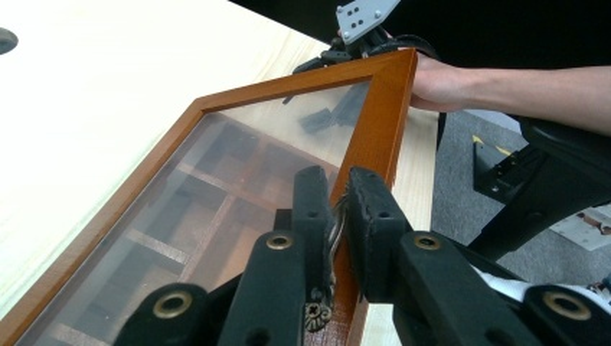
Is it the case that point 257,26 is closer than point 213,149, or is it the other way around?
point 213,149

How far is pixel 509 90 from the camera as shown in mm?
353

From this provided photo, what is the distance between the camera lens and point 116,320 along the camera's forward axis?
0.611 feet

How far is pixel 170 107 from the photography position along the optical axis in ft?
1.139

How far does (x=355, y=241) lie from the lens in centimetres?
8.9

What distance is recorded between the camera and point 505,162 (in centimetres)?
146.4

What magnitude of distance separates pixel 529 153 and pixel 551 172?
1.149m

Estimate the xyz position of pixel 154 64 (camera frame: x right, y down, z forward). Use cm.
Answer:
(-18.2, -13.2, 37.5)

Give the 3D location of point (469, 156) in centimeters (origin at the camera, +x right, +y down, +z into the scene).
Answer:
(80.9, -8.4, 154.3)

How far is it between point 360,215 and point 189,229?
0.546 ft

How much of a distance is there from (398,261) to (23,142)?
1.148ft

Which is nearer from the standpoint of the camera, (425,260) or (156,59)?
(425,260)

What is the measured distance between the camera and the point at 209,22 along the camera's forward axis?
0.445 meters

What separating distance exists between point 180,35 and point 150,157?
8.94 inches

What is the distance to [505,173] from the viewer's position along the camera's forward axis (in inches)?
56.47

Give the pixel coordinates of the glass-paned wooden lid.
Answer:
[365, 144]

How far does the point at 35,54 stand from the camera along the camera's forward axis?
336 mm

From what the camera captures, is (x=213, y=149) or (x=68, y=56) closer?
(x=213, y=149)
